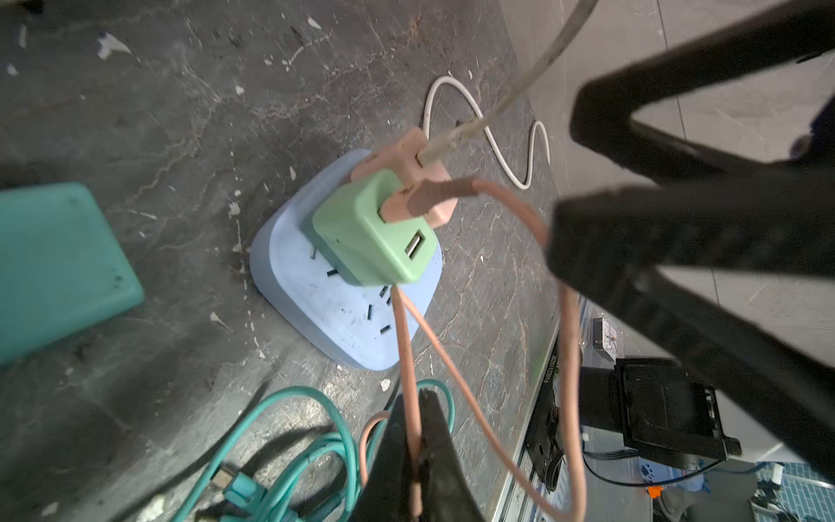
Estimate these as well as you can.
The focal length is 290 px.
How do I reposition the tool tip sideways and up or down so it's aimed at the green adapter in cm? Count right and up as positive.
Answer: [-1, 4]
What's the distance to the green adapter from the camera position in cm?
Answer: 10
